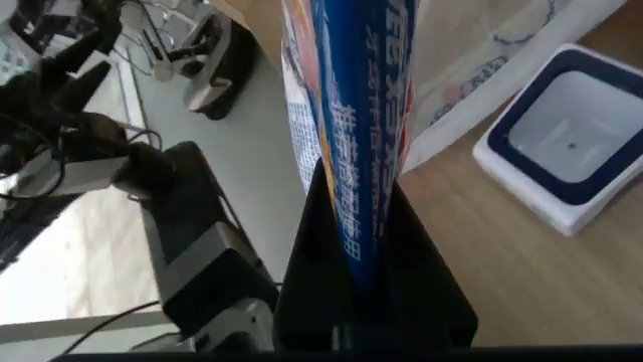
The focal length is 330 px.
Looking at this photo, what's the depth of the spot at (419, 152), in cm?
Around 32.9 cm
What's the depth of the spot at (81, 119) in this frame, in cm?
Around 41.2 cm
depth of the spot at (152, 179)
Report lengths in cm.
Around 50.3 cm
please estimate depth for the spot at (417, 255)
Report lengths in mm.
Around 79 mm
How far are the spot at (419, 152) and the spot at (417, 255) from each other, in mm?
Around 265 mm
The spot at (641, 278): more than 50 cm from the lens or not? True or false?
False
